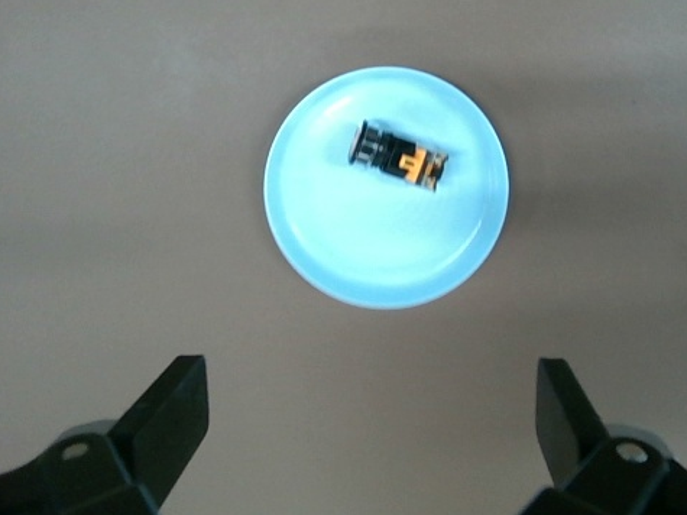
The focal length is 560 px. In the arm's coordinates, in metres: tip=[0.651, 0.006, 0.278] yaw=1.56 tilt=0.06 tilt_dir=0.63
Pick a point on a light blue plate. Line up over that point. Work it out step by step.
Light blue plate: at (381, 242)
Going straight down, the gripper lands at: (382, 209)
Error right in the image ≈ -0.002 m
Error up in the image ≈ -0.027 m
Image right, in the arm's axes = (cos(yaw), sin(yaw)) = (cos(1.56), sin(1.56)) = (0.011, 1.000)
Image up, in the arm's axes = (-sin(yaw), cos(yaw)) = (-1.000, 0.011)
Move = error right · image right + error up · image up = -0.002 · (0.011, 1.000) + (-0.027) · (-1.000, 0.011) = (0.027, -0.002) m
Goal = tip + move = (0.651, 0.006) + (0.027, -0.002) = (0.678, 0.004) m
Distance to move = √(0.027² + (-0.002)²) = 0.027 m
Lined up already (within 0.02 m)? 0.027 ≥ 0.02, so no
